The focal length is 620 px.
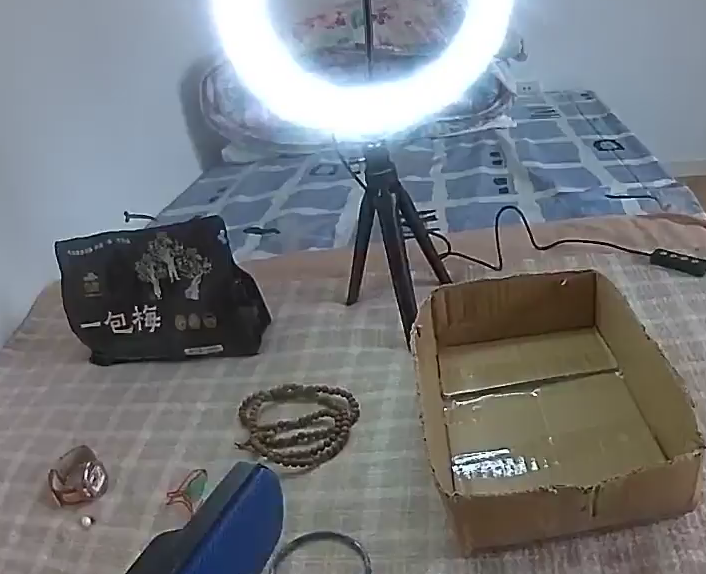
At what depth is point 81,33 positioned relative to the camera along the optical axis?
38.85 inches

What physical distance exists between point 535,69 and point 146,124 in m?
1.15

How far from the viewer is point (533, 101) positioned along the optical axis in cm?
161.5

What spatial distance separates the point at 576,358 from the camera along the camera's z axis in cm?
52.3

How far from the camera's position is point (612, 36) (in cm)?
163.7

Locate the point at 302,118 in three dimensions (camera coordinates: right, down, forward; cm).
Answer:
(-5.2, -15.5, 56.3)

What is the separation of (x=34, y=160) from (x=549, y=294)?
81.1 cm

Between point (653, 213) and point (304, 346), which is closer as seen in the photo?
point (304, 346)

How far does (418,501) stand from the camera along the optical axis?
1.397 ft

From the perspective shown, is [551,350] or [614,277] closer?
[551,350]

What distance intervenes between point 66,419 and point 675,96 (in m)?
1.84

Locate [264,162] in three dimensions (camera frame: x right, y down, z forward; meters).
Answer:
(-0.219, -0.289, 1.441)

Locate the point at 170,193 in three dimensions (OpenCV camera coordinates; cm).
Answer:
(-42.1, -20.4, 134.3)

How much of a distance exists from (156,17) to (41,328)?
2.521 ft

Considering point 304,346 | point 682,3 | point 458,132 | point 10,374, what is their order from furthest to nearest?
point 682,3, point 458,132, point 10,374, point 304,346

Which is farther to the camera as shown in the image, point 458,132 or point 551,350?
point 458,132

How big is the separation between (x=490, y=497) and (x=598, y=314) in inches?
11.08

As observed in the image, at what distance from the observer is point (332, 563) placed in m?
0.39

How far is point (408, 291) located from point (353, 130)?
0.553 feet

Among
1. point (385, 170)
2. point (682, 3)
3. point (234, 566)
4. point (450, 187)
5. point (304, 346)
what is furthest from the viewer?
point (682, 3)

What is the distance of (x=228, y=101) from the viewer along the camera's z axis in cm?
138.6

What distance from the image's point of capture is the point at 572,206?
0.89m

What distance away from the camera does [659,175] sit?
0.97 metres
